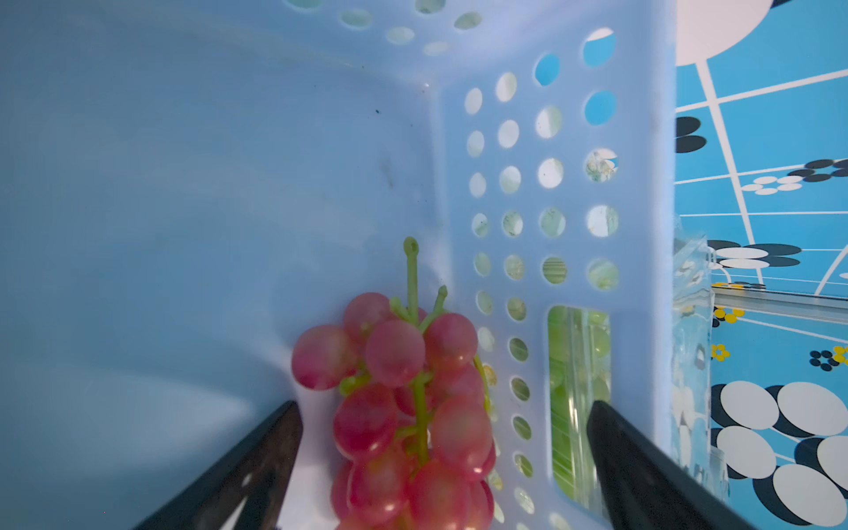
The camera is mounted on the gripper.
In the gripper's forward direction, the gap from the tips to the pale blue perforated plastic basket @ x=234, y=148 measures 1 inch.
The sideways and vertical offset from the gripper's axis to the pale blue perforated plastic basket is 2 inches to the left and 3 inches up.
